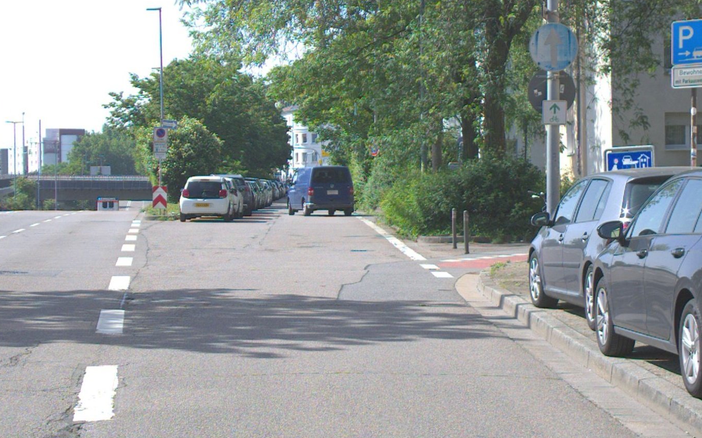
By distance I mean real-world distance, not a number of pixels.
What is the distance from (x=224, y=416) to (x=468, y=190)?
2861 centimetres

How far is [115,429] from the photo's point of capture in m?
10.5

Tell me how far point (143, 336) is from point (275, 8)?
24301 millimetres

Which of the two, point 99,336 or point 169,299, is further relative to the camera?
point 169,299

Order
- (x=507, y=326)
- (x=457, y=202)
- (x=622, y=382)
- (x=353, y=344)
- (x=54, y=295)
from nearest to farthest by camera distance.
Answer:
(x=622, y=382) < (x=353, y=344) < (x=507, y=326) < (x=54, y=295) < (x=457, y=202)

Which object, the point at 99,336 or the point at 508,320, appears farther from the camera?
the point at 508,320

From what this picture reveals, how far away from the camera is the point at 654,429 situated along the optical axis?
11.1m

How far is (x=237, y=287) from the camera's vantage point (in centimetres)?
2268

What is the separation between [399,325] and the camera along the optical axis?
17694 mm

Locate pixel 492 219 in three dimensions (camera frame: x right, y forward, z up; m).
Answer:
(3.11, 39.19, 0.00)

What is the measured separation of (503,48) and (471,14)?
1148 mm

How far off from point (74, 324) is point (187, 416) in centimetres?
654

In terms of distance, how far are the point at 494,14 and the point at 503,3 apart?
69.8 inches

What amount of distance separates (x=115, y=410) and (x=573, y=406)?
10.1 feet

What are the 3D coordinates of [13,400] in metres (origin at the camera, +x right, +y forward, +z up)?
(-2.25, 11.80, -1.21)

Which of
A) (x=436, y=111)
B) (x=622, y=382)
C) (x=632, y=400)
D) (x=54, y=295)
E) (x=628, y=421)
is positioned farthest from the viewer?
(x=436, y=111)

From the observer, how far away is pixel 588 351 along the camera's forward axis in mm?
15179

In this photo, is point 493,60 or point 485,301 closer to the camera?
point 485,301

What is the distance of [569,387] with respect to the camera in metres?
13.0

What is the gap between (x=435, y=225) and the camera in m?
40.0

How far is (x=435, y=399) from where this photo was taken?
12201 millimetres

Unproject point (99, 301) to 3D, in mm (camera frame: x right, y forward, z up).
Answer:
(-2892, 20354, -943)

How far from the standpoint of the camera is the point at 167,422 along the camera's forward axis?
1071 cm
